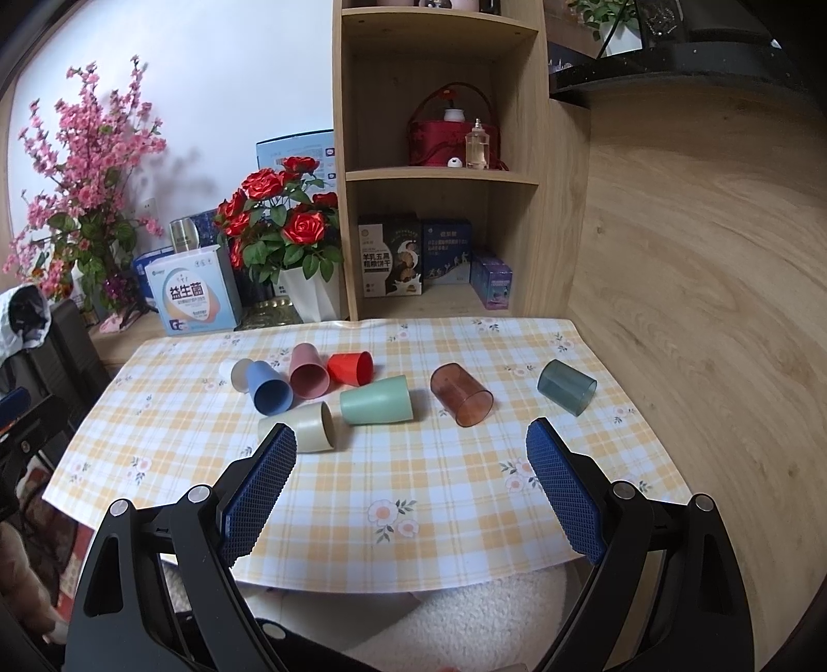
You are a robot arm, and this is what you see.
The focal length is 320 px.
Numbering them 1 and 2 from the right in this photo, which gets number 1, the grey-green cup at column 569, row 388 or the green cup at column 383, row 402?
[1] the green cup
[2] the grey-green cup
[2]
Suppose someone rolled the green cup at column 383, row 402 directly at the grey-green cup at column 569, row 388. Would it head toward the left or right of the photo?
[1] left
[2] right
[2]
